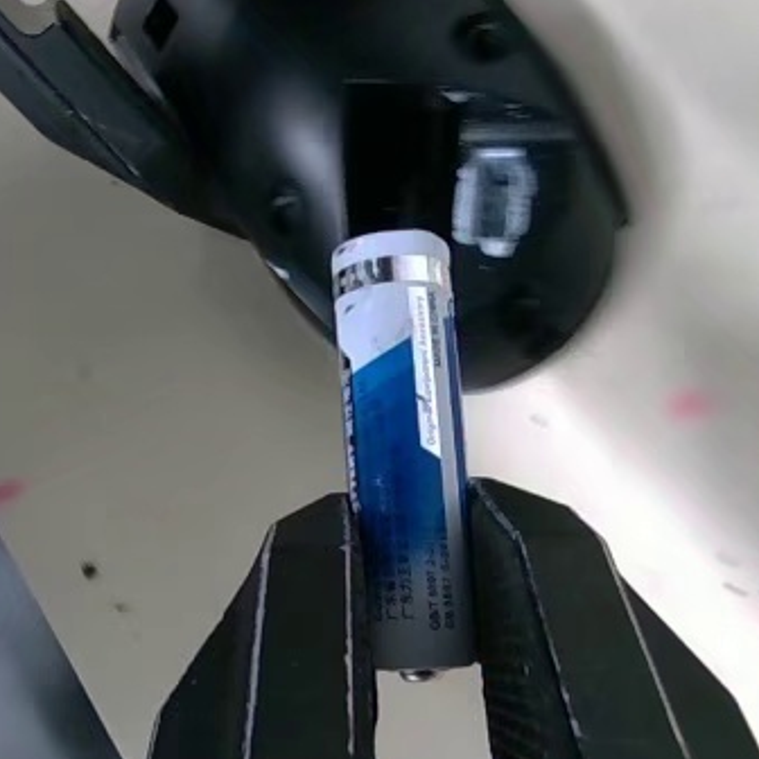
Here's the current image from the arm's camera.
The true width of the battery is 12 millimeters.
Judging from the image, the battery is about 47 millimeters long.
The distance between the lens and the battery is 91 millimeters.
